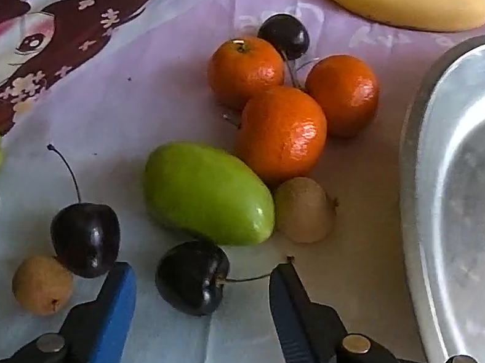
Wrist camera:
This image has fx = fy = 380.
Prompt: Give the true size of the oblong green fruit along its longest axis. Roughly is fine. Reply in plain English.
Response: From one end to the other, the oblong green fruit is roughly 0.05 meters.

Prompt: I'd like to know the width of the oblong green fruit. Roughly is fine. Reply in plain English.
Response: The span of the oblong green fruit from edge to edge is 0.03 meters.

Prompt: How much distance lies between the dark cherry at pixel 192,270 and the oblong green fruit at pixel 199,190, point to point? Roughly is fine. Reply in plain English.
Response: The distance of the dark cherry at pixel 192,270 from the oblong green fruit at pixel 199,190 is about 0.03 meters.

